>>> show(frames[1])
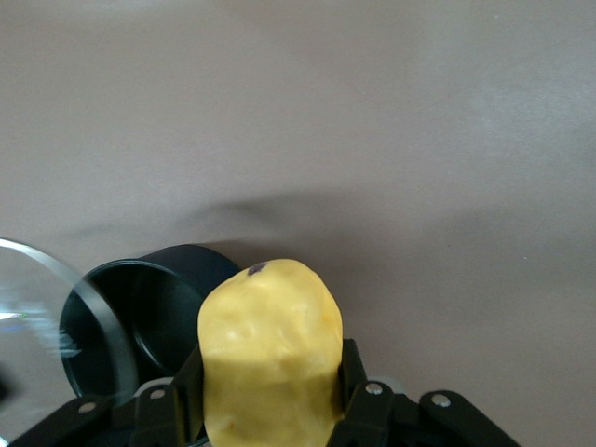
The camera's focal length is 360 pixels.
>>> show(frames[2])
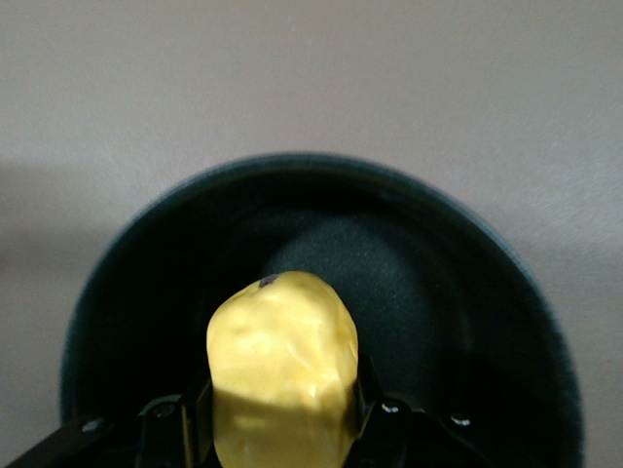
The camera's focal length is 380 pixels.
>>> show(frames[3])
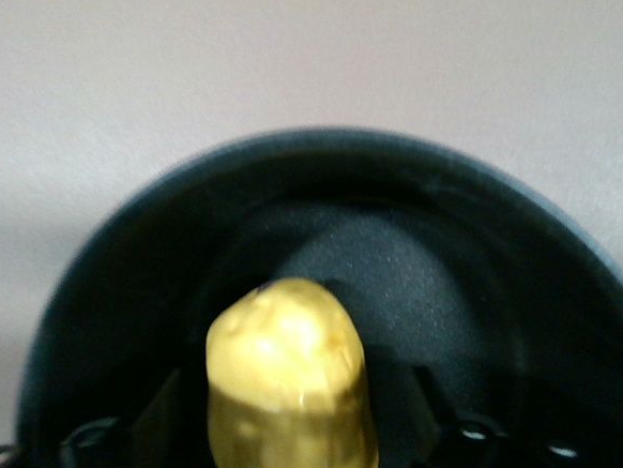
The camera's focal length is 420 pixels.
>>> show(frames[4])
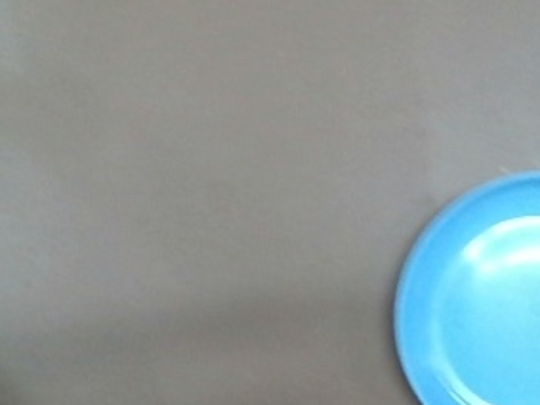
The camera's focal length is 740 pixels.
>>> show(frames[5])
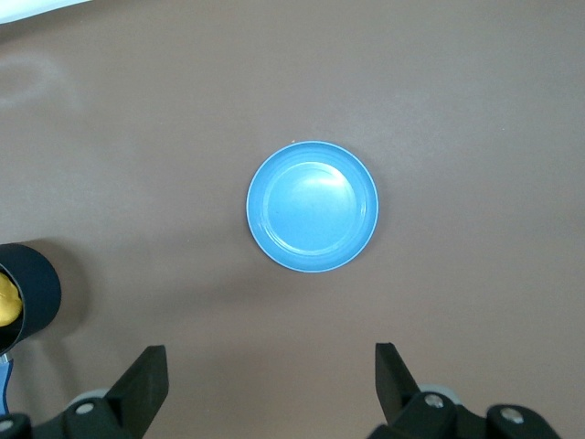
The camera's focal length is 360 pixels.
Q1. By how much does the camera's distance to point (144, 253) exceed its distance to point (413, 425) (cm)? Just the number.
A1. 48.5

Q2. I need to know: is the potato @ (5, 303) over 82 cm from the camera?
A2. no

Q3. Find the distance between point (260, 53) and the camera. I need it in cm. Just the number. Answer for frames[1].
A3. 31.8

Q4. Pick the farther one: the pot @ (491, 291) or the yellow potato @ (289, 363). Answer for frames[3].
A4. pot

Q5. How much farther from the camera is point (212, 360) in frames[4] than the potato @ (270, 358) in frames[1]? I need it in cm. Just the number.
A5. 40.2

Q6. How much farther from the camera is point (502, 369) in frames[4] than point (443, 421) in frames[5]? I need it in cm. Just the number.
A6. 38.8

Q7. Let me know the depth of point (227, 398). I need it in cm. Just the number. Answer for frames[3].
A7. 13.6

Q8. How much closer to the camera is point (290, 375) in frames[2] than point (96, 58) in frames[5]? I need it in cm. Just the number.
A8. 42.4

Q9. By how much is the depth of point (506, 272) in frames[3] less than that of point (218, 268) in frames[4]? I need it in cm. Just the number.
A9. 37.0

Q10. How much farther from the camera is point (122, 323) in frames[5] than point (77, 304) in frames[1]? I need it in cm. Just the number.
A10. 27.9

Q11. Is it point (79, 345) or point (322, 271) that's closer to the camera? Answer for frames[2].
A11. point (79, 345)

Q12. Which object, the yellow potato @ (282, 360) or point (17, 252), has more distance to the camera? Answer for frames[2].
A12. point (17, 252)

